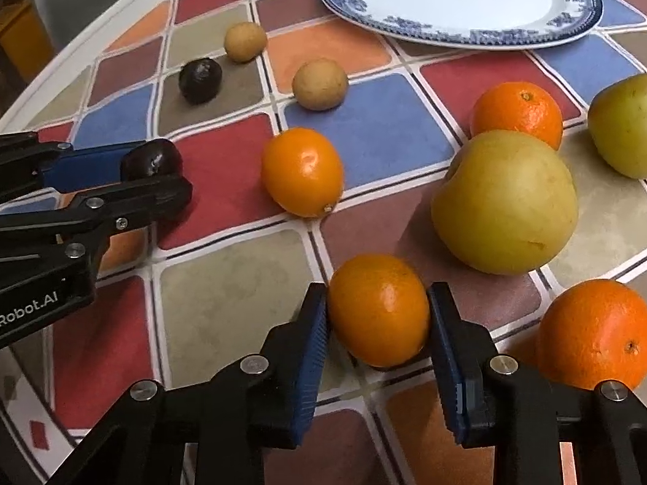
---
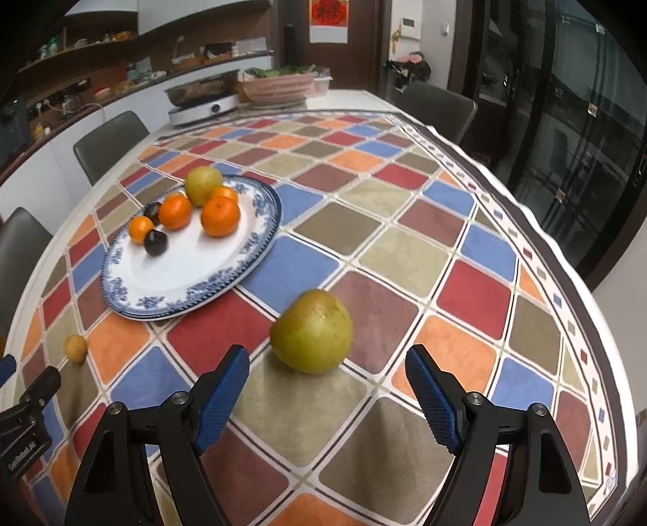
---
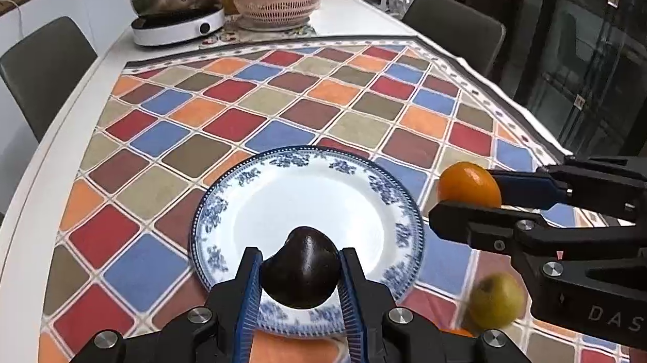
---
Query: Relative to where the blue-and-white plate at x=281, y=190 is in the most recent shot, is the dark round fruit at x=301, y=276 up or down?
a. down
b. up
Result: a
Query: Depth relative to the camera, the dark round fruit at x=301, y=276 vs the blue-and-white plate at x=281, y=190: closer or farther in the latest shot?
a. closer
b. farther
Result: a
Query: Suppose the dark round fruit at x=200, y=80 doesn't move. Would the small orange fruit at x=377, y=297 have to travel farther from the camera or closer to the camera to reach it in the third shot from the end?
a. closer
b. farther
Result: b
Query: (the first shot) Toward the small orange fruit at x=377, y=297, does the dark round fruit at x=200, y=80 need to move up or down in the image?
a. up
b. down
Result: b
